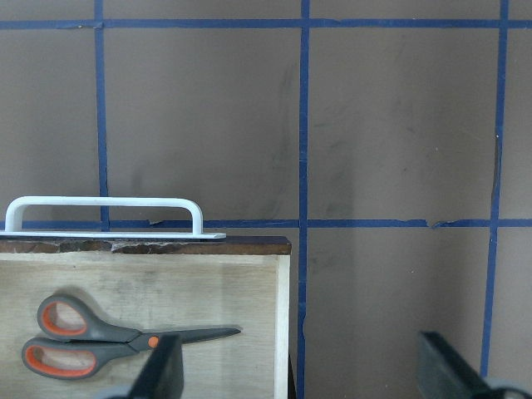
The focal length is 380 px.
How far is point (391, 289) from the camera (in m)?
0.489
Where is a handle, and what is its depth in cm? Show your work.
Pixel: (54, 359)
Edges: (77, 378), (80, 343)
Size in pixels = √((80 - 77)² + (378 - 343)²) = 35 px
Physical size ≈ 3.4 cm
Distance = focal length × physical size / size in pixels = 380 × 3.4 / 35 = 36.9 cm
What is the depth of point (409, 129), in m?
0.470
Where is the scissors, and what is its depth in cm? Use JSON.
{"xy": [87, 342], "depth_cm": 36.0}
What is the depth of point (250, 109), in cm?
46.5
